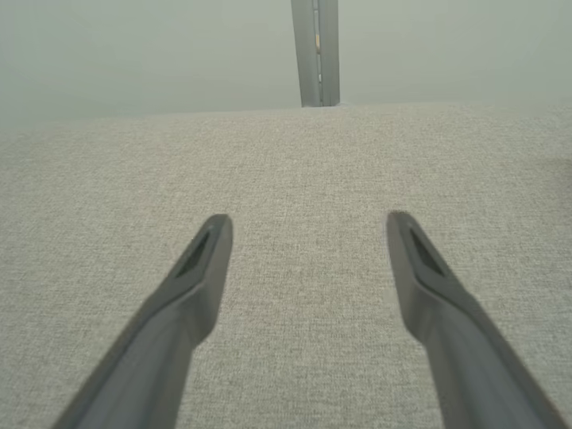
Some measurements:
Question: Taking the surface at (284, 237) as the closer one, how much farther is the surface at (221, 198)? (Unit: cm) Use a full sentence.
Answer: With the surface at (284, 237) set to zero depth, the surface at (221, 198) sits at 3.9cm.

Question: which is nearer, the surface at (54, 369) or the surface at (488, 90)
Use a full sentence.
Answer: Comparing how far the surface at (54, 369) and the surface at (488, 90) are from the camera, the nearer is the surface at (54, 369).

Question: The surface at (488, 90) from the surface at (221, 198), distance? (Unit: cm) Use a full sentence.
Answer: The surface at (488, 90) and the surface at (221, 198) sit about 59.4cm from each other.

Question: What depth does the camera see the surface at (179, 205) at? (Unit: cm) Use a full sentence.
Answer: From the viewpoint of this photo, the surface at (179, 205) is 29.2cm away.

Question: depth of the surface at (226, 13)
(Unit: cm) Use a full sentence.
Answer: Relative to the camera, the surface at (226, 13) sits at a depth of 64.5cm.

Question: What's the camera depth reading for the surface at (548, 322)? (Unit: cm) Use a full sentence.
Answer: Seen from the camera, the surface at (548, 322) lies at a depth of 19.3cm.

